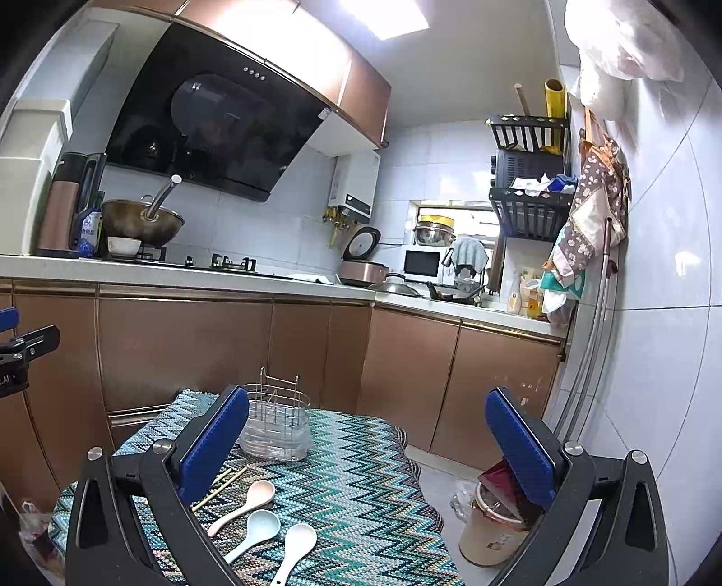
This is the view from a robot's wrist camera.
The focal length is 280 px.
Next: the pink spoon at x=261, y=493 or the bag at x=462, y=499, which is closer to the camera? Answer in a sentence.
It looks like the pink spoon is nearer.
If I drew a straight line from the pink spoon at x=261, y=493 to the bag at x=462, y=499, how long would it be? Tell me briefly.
Roughly 94.7 cm.
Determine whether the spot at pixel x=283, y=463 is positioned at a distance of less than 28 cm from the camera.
No.
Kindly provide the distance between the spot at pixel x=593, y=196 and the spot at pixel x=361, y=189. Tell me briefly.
Around 149.3 cm.
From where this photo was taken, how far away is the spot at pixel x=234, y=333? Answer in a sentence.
It's roughly 76.9 cm from the lens.
